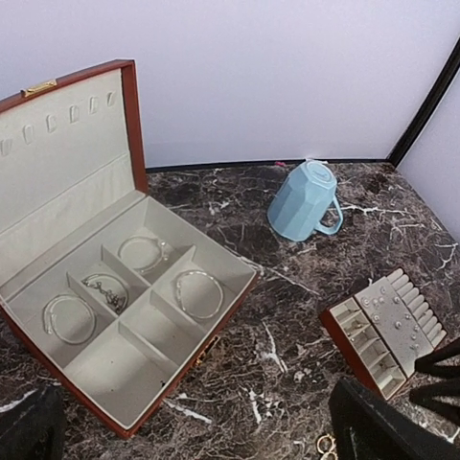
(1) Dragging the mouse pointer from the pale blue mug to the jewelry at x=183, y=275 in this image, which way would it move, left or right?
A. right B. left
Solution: B
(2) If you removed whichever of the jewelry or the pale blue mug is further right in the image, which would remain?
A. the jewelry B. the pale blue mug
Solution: A
